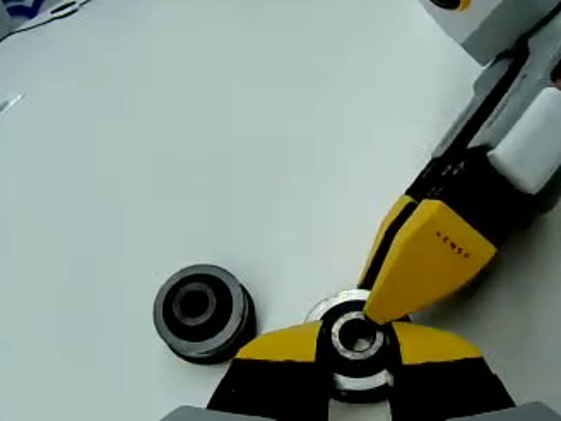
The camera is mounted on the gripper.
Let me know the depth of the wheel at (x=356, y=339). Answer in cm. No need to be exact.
about 13 cm

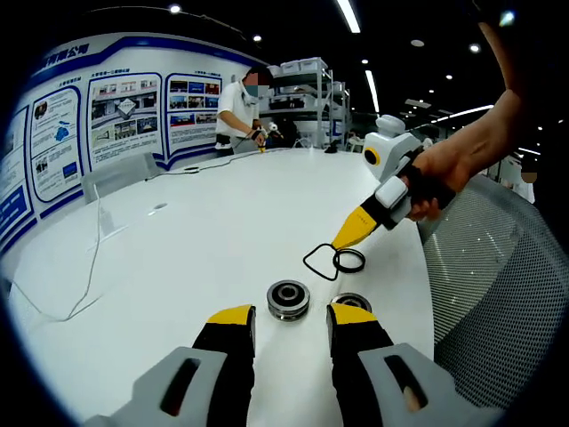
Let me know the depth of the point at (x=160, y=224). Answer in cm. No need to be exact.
about 34 cm

